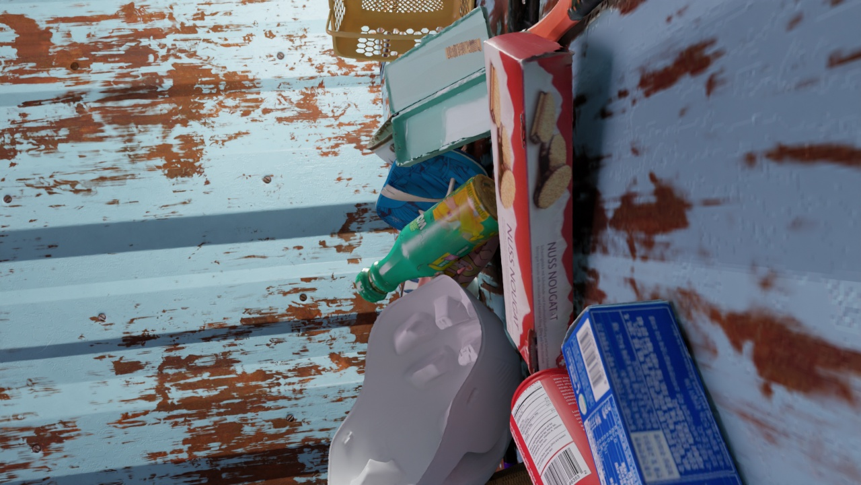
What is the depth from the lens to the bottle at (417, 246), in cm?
71.5
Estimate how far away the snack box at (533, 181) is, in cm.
48.9
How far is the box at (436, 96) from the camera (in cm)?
72.2
